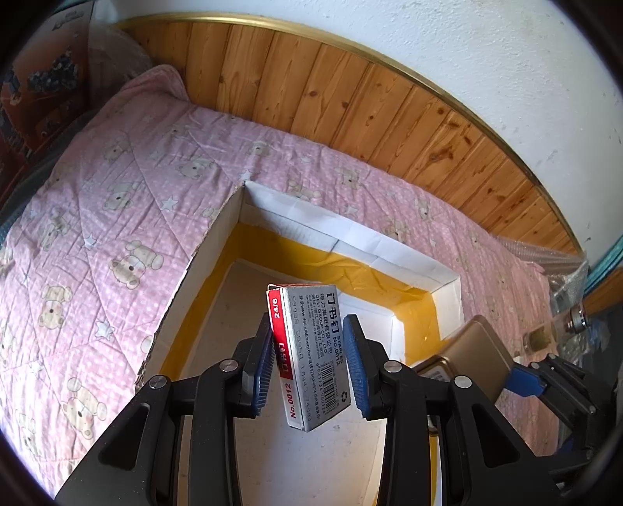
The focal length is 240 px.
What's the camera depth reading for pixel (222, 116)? It's roughly 0.415m from the lens.
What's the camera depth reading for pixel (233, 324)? It's roughly 0.232m from the lens.
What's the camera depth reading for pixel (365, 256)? It's roughly 0.214m from the lens.
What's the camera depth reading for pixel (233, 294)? It's roughly 0.247m from the lens.
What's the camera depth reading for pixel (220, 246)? It's roughly 0.182m from the lens.
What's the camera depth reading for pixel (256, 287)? It's roughly 0.259m from the lens.
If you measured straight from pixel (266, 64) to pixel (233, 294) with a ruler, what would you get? I get 0.420m.
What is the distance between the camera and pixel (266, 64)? It's 0.344m away.
